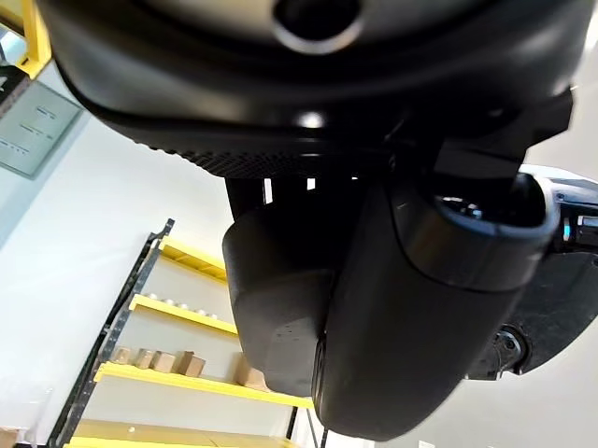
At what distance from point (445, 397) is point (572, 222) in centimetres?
11.1

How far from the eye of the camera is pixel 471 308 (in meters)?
0.065

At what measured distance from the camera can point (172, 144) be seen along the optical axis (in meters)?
0.061

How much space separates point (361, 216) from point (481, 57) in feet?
0.127

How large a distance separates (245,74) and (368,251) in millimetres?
45

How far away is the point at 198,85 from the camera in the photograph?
5.1cm

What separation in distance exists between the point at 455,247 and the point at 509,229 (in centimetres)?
1.1

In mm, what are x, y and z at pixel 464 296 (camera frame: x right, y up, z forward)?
(34, -13, 63)

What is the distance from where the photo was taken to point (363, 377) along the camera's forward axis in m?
0.086

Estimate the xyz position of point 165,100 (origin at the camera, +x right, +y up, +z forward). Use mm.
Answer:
(-27, 26, 54)

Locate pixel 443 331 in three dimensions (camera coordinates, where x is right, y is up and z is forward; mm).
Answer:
(32, -22, 69)

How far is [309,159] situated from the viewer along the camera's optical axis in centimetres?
6.5

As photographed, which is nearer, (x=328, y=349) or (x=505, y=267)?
(x=505, y=267)

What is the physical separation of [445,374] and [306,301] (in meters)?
0.044

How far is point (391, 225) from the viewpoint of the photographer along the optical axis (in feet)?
0.202

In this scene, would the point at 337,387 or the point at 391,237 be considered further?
the point at 337,387

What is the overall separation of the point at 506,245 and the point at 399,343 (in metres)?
0.036

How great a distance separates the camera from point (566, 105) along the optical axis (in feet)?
0.177

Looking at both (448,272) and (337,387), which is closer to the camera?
(448,272)

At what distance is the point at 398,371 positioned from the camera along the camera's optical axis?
8.1cm

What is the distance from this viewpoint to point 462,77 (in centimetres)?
4.8
